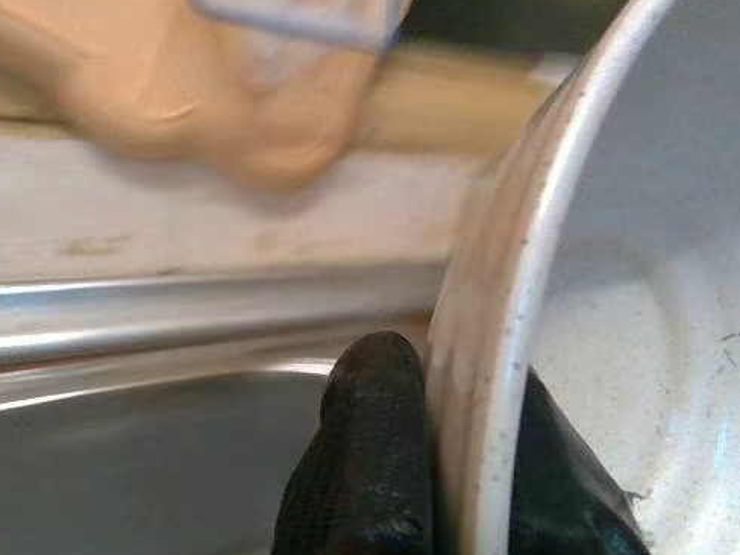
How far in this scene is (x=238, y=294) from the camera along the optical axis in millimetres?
387

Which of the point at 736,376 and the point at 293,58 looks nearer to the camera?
the point at 736,376

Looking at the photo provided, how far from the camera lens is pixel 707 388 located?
0.145m

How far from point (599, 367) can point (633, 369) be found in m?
0.010

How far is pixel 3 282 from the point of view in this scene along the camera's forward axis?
0.338m

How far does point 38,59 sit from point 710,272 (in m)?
0.320

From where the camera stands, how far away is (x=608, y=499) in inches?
2.37

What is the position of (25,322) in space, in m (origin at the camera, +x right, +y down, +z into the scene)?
(-0.182, 0.024, 0.326)

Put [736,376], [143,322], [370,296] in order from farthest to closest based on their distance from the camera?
[370,296] → [143,322] → [736,376]

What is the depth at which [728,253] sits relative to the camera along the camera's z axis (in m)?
0.138

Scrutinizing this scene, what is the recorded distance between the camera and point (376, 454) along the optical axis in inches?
2.52

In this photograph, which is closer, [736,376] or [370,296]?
[736,376]

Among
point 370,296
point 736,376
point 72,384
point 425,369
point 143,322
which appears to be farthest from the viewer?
point 370,296

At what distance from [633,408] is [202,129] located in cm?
28.7

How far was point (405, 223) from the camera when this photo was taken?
46.3cm

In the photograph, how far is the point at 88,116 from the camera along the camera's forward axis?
33.3 centimetres

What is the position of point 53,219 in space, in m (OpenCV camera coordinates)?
(-0.176, -0.032, 0.345)

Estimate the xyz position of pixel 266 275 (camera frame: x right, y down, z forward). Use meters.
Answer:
(-0.068, -0.001, 0.405)

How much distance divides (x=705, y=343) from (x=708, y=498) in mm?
38

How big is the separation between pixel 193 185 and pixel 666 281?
30.1cm

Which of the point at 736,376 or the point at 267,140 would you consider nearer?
the point at 736,376

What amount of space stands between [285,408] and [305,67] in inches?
7.80

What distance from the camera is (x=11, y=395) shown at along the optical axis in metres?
0.288
